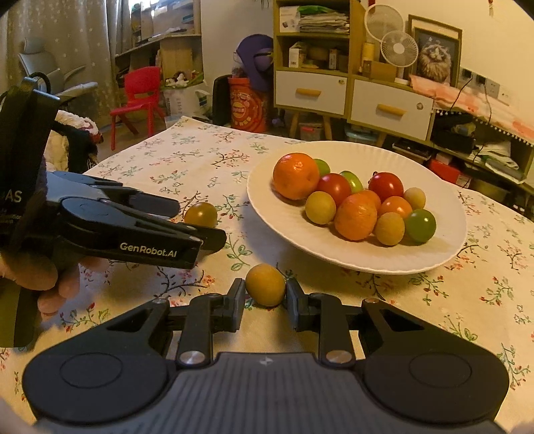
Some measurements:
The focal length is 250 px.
1. If a card slides sideways across the lens and the yellow-green fruit at (264, 280) is still visible after the green fruit at (353, 180) is hidden, which side did the card come from, left or right? Format: JSON
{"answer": "right"}
2. If a sonar at the camera pinged, whose echo would come back first, the yellow-green fruit at (264, 280) or the green fruit at (353, 180)? Format: JSON
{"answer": "the yellow-green fruit"}
3. Suppose both were swapped for identical balls at the same spots. Which ball would appear larger, the green fruit at (353, 180) or the yellow-green fruit at (264, 280)? Format: JSON
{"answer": "the yellow-green fruit"}
